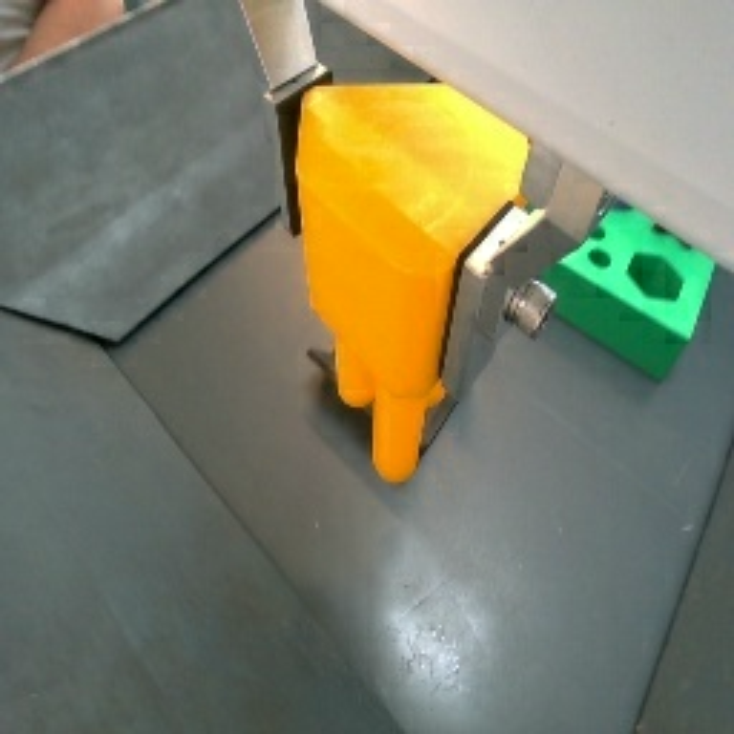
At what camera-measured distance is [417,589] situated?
34.9cm

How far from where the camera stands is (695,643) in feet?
1.023

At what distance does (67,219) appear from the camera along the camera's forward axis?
442 mm

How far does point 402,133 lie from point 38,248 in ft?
1.446

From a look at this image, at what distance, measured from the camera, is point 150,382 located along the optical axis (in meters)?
0.443

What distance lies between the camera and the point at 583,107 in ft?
0.215

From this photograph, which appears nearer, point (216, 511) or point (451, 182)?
point (451, 182)

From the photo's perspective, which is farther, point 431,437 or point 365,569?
point 431,437

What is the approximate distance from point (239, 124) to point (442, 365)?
0.491 m

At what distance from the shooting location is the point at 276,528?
373 millimetres

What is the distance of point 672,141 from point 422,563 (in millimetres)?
331

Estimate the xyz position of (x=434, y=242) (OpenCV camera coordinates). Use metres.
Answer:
(0.018, -0.022, 0.107)

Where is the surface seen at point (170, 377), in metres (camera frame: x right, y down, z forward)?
(-0.188, 0.008, 0.445)

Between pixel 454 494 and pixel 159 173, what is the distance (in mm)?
400

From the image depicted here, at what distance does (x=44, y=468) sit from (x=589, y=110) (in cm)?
35.2

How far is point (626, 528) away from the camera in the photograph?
369mm

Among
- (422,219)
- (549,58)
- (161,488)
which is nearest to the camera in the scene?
(549,58)

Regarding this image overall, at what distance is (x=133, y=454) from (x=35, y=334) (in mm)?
151

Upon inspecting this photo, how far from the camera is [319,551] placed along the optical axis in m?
0.363

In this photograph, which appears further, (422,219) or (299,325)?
(299,325)

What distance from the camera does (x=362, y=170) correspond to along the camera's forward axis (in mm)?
119

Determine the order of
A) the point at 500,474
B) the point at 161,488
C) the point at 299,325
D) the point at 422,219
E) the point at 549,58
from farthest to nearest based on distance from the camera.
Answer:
the point at 299,325
the point at 500,474
the point at 161,488
the point at 422,219
the point at 549,58

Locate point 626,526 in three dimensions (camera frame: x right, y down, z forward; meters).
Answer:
(0.224, 0.100, 0.371)
